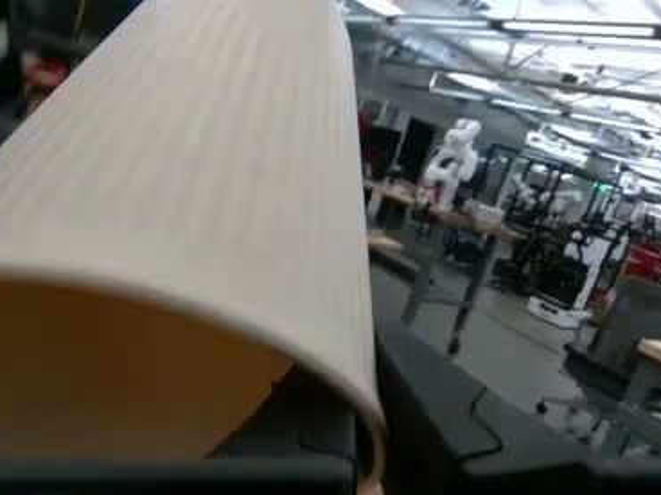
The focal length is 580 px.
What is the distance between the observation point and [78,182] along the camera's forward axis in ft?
0.271

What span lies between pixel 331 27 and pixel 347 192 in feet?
0.211

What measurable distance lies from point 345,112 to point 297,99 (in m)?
0.020

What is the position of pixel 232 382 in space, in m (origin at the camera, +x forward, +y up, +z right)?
(0.129, -0.030, -0.022)

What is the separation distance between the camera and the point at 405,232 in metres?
3.895

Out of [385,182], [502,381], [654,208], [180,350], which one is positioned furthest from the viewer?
[654,208]

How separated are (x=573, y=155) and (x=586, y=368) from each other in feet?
8.936

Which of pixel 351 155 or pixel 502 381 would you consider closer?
pixel 351 155

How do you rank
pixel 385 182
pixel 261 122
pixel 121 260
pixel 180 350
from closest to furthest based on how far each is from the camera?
1. pixel 121 260
2. pixel 261 122
3. pixel 180 350
4. pixel 385 182

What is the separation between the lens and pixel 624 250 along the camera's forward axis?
5.232 meters

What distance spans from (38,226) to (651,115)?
570.8cm

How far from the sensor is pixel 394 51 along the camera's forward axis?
5.452 m

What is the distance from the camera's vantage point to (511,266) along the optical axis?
568.2 cm

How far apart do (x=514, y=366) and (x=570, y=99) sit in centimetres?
259.5

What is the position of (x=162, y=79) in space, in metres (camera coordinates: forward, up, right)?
(0.105, 0.031, -0.031)

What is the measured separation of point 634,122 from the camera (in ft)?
16.594

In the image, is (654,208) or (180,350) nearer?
(180,350)

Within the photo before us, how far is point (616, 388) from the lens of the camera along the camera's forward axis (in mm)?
2984

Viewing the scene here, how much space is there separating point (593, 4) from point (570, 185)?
154.0 cm

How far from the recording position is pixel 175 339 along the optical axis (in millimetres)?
132

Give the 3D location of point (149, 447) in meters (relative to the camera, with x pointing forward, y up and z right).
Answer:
(0.121, -0.042, -0.038)

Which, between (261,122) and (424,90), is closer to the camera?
(261,122)

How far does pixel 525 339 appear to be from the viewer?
475.4cm
